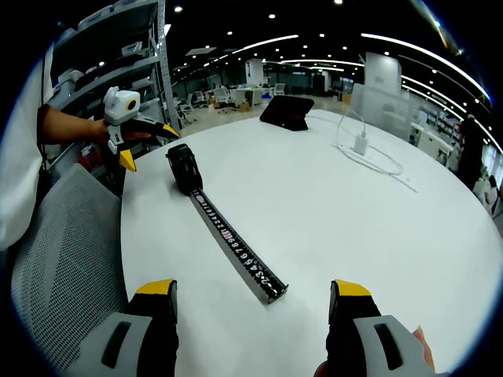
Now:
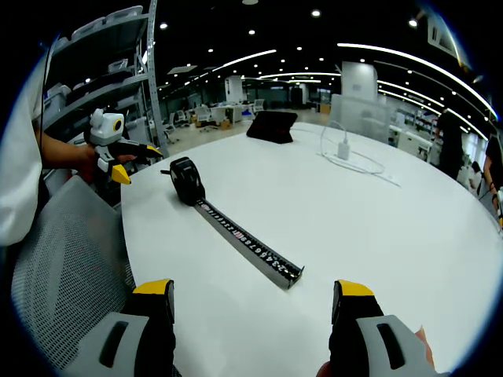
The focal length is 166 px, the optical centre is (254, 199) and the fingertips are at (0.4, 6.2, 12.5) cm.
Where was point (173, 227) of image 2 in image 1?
[166, 218]
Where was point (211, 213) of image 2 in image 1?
[204, 206]
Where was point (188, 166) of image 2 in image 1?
[184, 155]
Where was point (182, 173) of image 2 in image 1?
[178, 161]
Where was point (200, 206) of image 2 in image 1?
[195, 198]
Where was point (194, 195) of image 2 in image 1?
[189, 186]
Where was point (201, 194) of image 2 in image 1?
[198, 183]
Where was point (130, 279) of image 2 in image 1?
[121, 271]
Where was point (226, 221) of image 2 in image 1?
[218, 216]
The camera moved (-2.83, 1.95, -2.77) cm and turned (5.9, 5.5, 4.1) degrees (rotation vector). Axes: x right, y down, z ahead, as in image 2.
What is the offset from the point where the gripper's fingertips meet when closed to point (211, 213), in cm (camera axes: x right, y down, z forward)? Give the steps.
In image 1: (204, 206)
Lens distortion: small
Corrected for the turn = (204, 206) rotated by (-5.9, -5.5, -4.1) degrees = (187, 228)
Parallax in x = 187 - 211 = -24 px
Pixels from centre = 187 - 254 = -67 px
Depth = (focal length * move right - pixels from centre * move ahead) / parallax = (166 * (-2.83) - (-67) * (-2.77)) / (-24) = (-469.78 - 185.59) / (-24) = -655.37 / (-24) = 27.3 cm
Right of the camera: about -7.2 cm
Down from the camera: about 2.4 cm
From the fingertips = (right, down, depth) - fingertips = (-7.2, 2.4, 27.3) - (0.4, 6.2, 12.5) = (-7.6, -3.8, 14.8) cm
Between the fingers? no
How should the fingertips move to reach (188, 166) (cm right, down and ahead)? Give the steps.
In image 1: (184, 155)
Lens distortion: small
Corrected for the turn = (184, 155) rotated by (-5.9, -5.5, -4.1) degrees = (164, 177)
Parallax in x = 164 - 188 = -24 px
Pixels from centre = 164 - 254 = -90 px
Depth = (focal length * move right - pixels from centre * move ahead) / parallax = (166 * (-2.83) - (-90) * (-2.77)) / (-24) = (-469.78 - 249.3) / (-24) = -719.08 / (-24) = 30.0 cm
Right of the camera: about -12.7 cm
Down from the camera: about -6.3 cm
From the fingertips = (right, down, depth) - fingertips = (-12.7, -6.3, 30.0) - (0.4, 6.2, 12.5) = (-13.1, -12.5, 17.5) cm
Between the fingers? no
